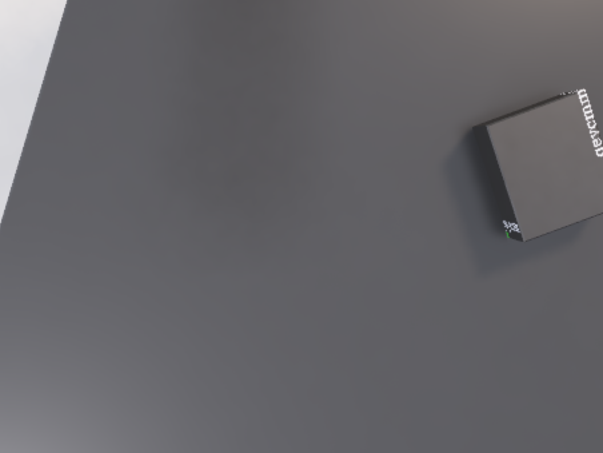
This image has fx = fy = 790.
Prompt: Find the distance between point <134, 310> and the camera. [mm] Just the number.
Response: 414

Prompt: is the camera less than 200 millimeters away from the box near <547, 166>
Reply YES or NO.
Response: NO

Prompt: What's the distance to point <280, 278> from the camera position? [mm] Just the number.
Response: 418

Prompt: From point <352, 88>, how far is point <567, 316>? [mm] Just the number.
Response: 168

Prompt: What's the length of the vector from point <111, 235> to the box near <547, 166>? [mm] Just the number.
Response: 224

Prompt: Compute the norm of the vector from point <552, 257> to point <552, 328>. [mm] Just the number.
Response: 39

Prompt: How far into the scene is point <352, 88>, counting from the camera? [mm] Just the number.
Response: 412

